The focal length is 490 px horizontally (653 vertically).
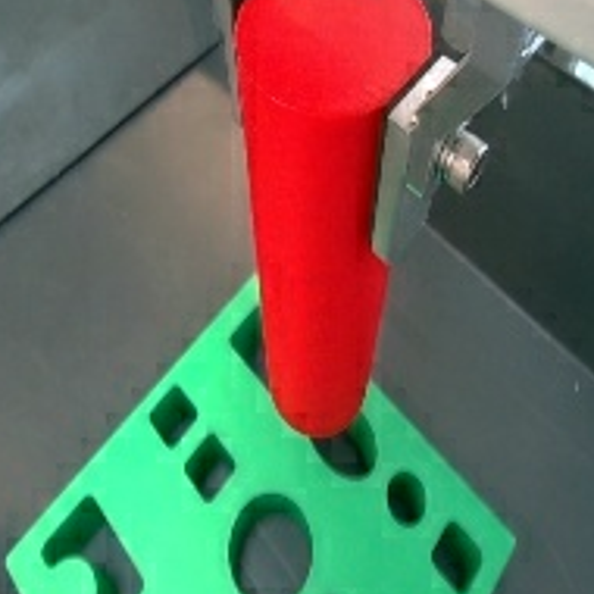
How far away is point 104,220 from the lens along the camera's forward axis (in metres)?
0.47

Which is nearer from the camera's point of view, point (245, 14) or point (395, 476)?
point (245, 14)

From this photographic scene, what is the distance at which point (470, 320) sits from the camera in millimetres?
430

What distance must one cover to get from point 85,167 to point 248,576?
1.122 ft

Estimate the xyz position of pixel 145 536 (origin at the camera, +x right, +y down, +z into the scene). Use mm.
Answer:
(-96, 114, 315)

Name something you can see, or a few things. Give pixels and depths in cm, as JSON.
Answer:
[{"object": "peg", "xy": [320, 239], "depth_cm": 13.8}]

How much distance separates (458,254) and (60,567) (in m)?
0.37

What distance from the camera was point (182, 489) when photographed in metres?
0.33

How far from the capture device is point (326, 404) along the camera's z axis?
0.21 m

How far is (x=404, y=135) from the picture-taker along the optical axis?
109mm

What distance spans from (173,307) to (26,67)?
238 mm

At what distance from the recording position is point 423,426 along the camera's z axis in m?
0.39

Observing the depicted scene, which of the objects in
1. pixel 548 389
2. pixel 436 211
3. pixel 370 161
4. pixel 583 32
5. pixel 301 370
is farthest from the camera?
pixel 436 211

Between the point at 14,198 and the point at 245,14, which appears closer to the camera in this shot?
the point at 245,14

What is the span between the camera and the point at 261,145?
0.413 ft

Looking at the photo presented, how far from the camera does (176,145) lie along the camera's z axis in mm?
509

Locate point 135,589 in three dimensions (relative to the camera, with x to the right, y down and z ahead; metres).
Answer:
(-0.112, 0.153, 0.346)

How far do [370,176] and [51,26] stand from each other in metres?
0.47
